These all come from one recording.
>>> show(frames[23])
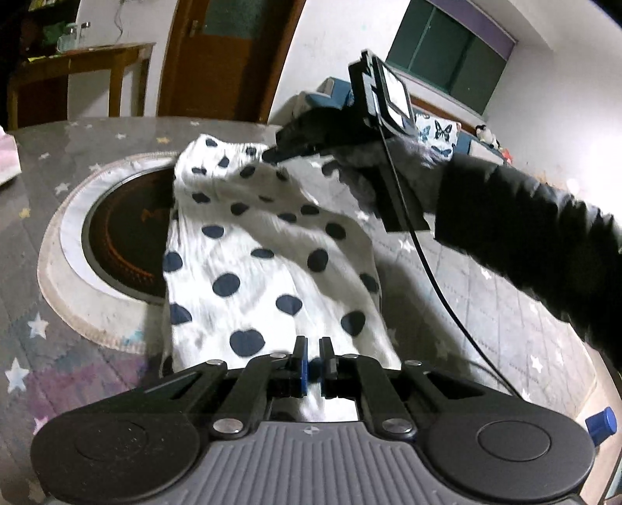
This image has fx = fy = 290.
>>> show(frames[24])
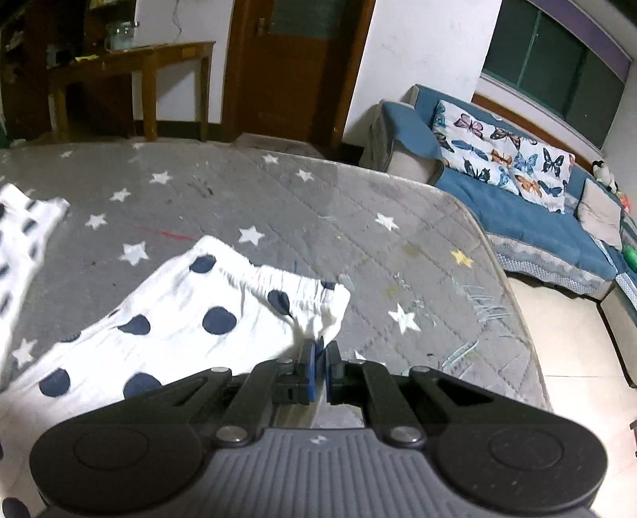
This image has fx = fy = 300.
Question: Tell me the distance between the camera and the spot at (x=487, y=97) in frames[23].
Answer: 2744 millimetres

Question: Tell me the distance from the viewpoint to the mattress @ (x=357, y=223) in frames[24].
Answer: 276 millimetres

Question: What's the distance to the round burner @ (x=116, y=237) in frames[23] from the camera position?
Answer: 224 millimetres

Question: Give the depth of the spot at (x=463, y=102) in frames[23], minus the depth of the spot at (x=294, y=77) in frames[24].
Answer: 1029 millimetres

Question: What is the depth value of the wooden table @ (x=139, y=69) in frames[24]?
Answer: 914 millimetres

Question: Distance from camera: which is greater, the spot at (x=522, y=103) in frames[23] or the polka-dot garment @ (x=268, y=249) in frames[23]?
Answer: The spot at (x=522, y=103) in frames[23]

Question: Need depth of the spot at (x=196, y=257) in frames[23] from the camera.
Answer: 223 millimetres

